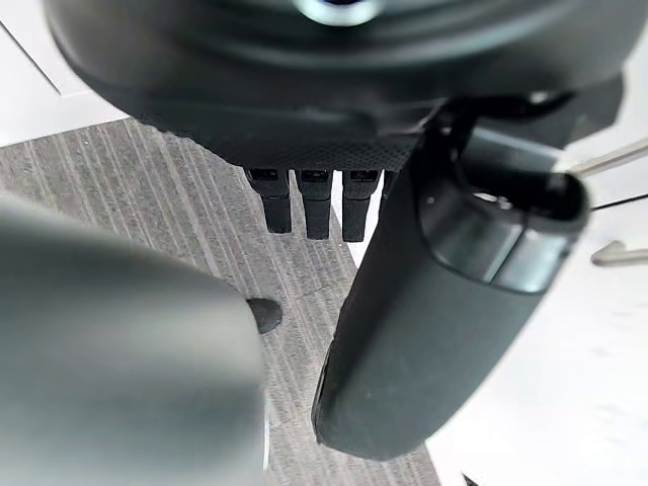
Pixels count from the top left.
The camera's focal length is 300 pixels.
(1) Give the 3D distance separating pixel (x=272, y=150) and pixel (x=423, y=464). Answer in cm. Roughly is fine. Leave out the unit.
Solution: 79
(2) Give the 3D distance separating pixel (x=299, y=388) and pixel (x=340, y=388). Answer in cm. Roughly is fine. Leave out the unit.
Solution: 60
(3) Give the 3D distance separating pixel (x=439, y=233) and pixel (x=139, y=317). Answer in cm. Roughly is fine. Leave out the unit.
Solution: 6
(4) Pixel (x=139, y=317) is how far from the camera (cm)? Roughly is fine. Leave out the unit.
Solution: 6
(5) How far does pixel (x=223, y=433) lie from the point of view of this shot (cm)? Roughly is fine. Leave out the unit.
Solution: 6
